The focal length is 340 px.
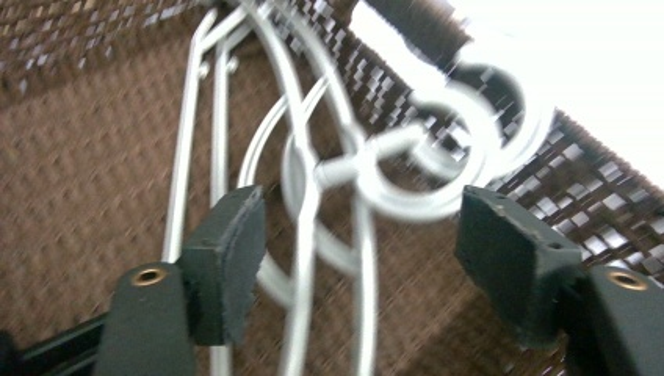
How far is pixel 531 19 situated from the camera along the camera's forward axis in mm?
376

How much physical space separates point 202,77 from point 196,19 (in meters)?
0.068

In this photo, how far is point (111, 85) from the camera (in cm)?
26.1

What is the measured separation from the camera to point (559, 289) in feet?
0.228

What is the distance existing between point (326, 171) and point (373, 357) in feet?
0.394

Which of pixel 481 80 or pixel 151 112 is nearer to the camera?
pixel 481 80

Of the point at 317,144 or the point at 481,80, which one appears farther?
the point at 317,144

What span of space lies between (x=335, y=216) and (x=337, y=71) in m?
0.114

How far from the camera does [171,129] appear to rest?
9.88 inches

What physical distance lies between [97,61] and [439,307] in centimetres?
31.6

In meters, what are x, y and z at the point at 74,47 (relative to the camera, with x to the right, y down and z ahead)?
(-0.201, -0.109, 0.262)

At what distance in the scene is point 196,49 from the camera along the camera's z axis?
280 millimetres

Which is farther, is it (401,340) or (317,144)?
(317,144)

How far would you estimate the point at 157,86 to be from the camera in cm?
26.5

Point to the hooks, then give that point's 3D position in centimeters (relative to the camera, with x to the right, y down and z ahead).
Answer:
[439,168], at (5.2, -1.0, 16.4)

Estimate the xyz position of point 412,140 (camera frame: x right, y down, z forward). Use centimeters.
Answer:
(4.0, -2.4, 16.9)

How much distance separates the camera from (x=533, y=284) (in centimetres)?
7.1

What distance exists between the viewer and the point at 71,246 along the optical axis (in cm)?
20.9
